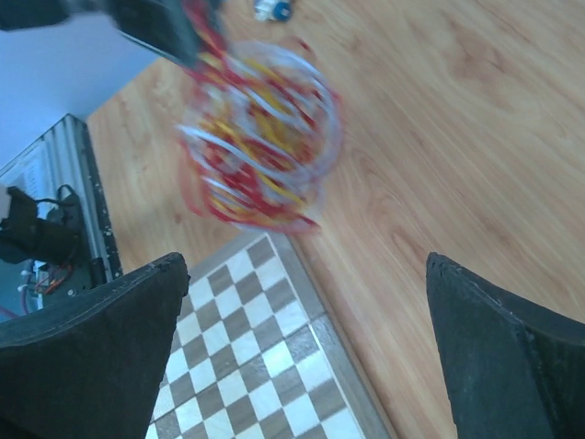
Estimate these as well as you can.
> Compared with point (124, 96), is point (476, 35) closer to the camera? (Y/N)
Y.
> Checking: how far is point (139, 189) from point (124, 96)?
The actual distance between point (139, 189) and point (124, 96) is close to 22.4 centimeters.
> What distance is point (429, 200) from the camera at?
The camera is separated from point (429, 200) by 42.3 centimeters.
